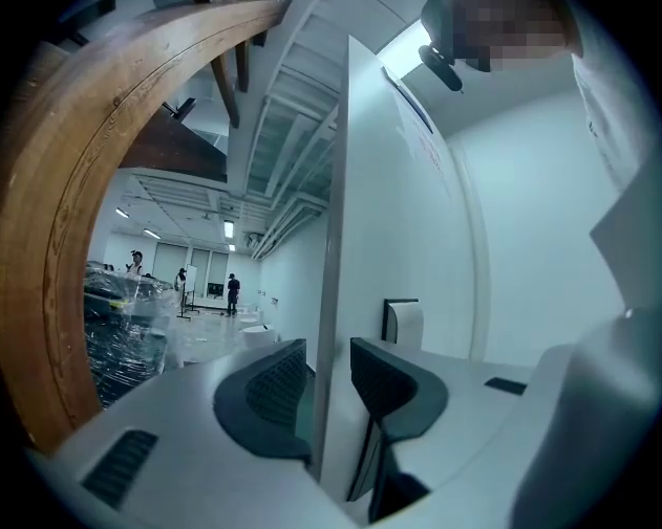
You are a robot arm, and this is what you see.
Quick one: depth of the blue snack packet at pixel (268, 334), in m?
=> can't see any blue snack packet
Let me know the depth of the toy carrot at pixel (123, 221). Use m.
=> no toy carrot visible
Can the camera see the hall right now?
=> yes
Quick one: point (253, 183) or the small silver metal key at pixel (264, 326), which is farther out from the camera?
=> not in view
